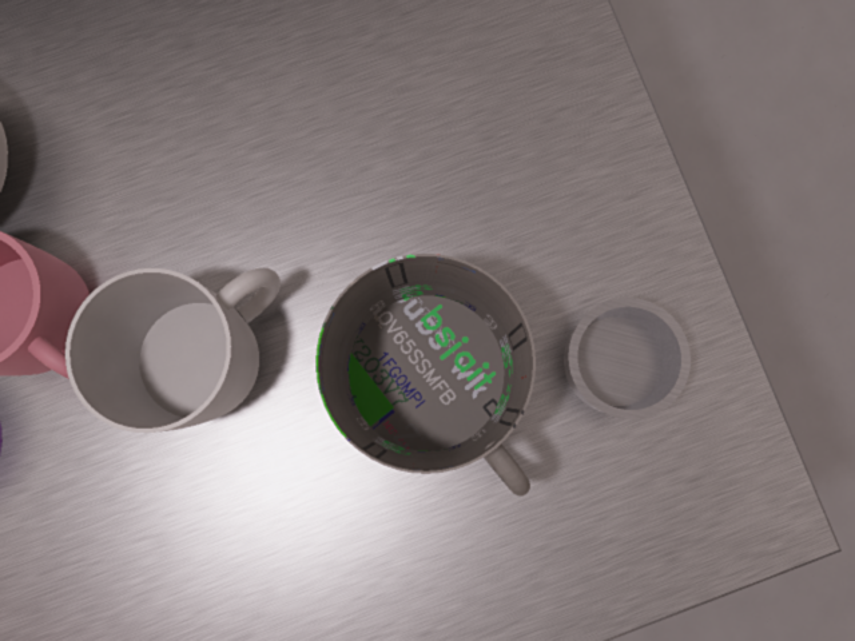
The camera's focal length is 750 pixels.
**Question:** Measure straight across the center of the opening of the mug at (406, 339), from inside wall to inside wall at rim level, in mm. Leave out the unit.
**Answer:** 97

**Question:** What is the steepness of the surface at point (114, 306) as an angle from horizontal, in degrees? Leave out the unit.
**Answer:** 88

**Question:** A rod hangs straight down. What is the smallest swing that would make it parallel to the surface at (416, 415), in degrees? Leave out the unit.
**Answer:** 90

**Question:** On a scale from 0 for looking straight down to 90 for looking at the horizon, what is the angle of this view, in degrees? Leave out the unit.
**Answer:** 7

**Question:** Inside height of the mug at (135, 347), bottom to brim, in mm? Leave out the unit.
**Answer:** 76

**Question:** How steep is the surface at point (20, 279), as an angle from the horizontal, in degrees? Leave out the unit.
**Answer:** 0

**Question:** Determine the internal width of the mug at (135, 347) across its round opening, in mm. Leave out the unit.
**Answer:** 75

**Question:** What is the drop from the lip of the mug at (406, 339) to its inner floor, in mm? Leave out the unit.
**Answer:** 94

